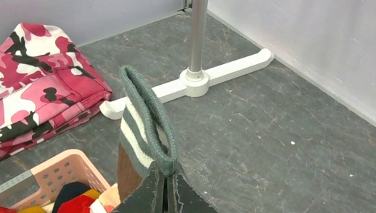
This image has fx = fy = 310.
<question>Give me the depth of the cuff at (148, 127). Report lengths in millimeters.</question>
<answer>It's roughly 140 millimeters from the lens.</answer>
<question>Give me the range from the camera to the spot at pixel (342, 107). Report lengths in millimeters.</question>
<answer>The camera is 591 millimeters from the spot at pixel (342, 107).</answer>
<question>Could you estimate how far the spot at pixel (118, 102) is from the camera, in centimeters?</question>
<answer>Roughly 55.1 centimeters.</answer>
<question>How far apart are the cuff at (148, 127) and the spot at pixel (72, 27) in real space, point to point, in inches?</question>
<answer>Just about 27.4 inches.</answer>
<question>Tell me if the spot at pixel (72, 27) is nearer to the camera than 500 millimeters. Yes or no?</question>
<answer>No</answer>
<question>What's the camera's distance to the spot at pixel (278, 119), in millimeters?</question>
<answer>562 millimeters or so.</answer>
